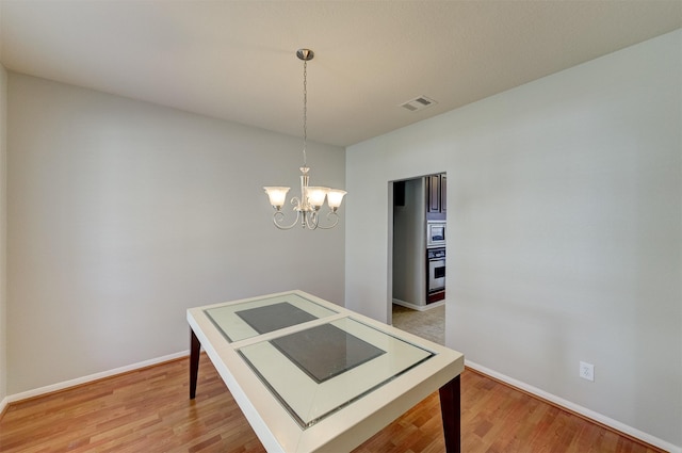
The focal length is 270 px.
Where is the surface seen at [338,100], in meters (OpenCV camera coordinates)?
(-0.03, -1.23, 2.61)

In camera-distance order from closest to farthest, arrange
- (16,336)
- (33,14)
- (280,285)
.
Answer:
(33,14)
(16,336)
(280,285)

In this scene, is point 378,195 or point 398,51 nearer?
point 398,51

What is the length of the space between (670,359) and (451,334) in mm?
1484

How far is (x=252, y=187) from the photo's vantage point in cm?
326

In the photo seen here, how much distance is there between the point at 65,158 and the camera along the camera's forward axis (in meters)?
2.27

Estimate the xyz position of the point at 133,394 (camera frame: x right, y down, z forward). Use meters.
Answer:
(-1.71, 1.39, 2.21)

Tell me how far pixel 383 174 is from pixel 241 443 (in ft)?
10.1

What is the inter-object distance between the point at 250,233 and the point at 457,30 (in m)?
2.76

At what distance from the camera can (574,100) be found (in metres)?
2.04

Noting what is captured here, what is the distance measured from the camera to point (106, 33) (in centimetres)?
168

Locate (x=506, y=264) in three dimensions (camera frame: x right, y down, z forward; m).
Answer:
(1.48, 0.34, 2.40)

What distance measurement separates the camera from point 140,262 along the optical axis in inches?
102

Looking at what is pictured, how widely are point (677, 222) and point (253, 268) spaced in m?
3.59

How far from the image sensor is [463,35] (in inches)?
66.9

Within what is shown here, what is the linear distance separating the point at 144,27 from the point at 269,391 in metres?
2.17

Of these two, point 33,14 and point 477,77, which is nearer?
point 33,14

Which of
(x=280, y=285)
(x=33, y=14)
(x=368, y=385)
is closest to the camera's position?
(x=368, y=385)

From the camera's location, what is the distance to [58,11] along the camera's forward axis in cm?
151

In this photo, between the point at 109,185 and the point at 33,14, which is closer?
the point at 33,14

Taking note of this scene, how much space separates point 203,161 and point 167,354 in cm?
204

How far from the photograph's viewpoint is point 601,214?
1.91 m

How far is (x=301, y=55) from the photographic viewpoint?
6.18ft
